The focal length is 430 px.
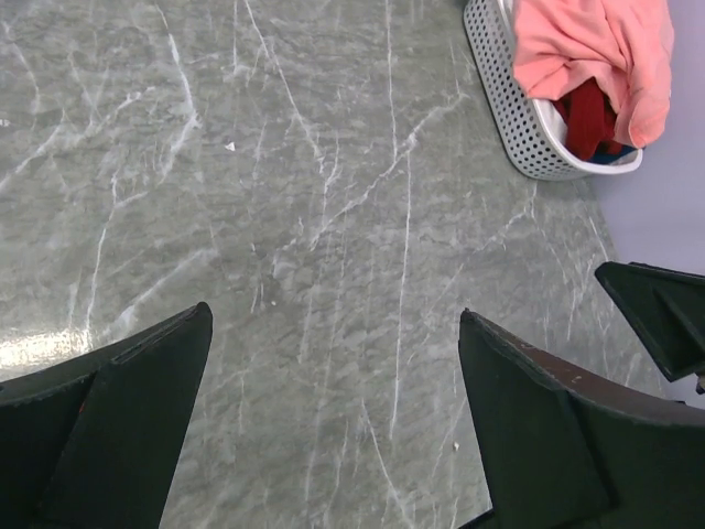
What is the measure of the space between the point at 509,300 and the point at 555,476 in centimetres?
49.9

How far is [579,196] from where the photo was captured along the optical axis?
0.690m

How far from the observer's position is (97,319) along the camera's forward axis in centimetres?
32.9

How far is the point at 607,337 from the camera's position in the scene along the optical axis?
62.6cm

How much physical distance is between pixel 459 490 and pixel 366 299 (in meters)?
0.220

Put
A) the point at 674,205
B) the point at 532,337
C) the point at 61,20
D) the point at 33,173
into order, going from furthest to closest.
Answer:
the point at 674,205 > the point at 532,337 > the point at 61,20 > the point at 33,173

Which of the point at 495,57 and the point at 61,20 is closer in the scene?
the point at 61,20

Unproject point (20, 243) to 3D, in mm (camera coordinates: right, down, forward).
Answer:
(-247, -18, 318)

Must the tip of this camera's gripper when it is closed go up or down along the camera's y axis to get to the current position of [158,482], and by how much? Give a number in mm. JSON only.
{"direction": "down", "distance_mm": 38}

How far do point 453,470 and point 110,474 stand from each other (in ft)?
1.383

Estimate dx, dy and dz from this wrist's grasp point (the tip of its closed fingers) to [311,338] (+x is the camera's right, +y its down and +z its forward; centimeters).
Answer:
(-3.2, 5.0, 25.8)

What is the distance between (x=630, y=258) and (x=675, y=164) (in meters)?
0.154

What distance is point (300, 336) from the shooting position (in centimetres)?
40.3

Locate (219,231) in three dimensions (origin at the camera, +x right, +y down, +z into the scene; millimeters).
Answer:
(-120, -32, 393)

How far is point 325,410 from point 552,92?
470 millimetres

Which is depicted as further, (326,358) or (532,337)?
(532,337)

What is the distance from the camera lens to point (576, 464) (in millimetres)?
71

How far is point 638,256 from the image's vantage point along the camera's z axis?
0.687 meters

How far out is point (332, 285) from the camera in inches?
17.04

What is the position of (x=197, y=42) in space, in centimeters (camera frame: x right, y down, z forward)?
(-15.6, -22.9, 43.4)

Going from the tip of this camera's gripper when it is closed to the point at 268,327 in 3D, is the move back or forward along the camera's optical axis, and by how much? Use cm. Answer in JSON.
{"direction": "forward", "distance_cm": 24.1}

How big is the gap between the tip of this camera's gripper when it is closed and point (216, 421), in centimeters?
25.0

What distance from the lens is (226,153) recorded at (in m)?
0.417

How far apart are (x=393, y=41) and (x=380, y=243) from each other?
29.5 cm

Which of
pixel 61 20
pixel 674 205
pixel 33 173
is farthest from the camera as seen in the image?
pixel 674 205

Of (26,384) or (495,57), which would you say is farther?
(495,57)

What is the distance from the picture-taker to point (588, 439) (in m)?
0.068
